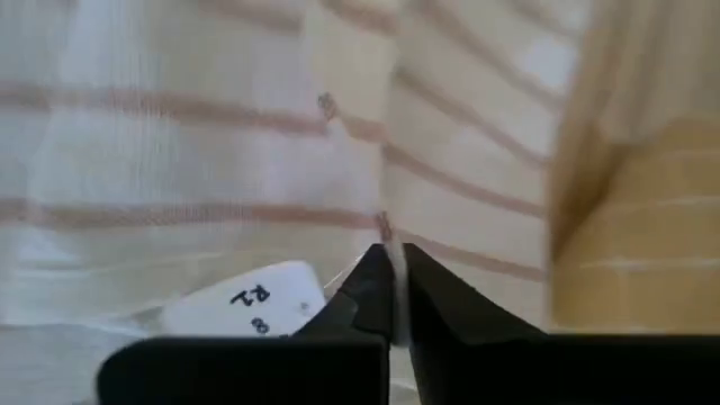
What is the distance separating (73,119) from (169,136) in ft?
0.084

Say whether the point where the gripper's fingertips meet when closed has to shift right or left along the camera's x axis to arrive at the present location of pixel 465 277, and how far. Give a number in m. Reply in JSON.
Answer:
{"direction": "right", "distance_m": 0.044}

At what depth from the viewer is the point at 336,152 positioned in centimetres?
14.5

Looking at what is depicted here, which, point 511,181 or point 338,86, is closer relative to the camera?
point 338,86

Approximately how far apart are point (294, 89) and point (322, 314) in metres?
0.096

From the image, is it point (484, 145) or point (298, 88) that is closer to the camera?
point (298, 88)

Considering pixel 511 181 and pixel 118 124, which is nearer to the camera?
pixel 118 124

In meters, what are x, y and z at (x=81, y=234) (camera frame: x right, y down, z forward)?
(-0.085, 0.010, 0.111)

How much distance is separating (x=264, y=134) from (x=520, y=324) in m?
0.104

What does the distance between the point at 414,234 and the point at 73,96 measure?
136mm

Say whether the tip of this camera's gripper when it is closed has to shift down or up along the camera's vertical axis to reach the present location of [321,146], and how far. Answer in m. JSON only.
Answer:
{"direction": "up", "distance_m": 0.040}

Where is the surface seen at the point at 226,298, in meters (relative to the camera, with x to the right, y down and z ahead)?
(-0.047, 0.034, 0.129)

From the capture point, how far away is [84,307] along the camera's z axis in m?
0.114

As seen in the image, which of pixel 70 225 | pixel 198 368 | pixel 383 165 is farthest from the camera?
pixel 383 165

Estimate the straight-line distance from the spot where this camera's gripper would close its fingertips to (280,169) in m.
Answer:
0.057

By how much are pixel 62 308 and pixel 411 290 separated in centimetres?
10.7

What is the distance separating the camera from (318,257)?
0.483ft

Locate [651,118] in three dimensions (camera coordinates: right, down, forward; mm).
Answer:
(210, -60, 259)

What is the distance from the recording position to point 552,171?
214 millimetres

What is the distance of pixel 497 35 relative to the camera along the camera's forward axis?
181mm

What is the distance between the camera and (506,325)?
61 millimetres

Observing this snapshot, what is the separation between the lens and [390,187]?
162 mm

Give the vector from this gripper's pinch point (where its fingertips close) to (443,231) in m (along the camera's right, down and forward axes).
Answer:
(0.031, -0.004, 0.070)

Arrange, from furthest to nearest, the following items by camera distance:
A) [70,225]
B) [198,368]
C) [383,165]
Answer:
1. [383,165]
2. [70,225]
3. [198,368]

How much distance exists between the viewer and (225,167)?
0.127m

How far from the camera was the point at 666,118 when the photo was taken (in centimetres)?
26.9

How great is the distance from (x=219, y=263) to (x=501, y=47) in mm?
166
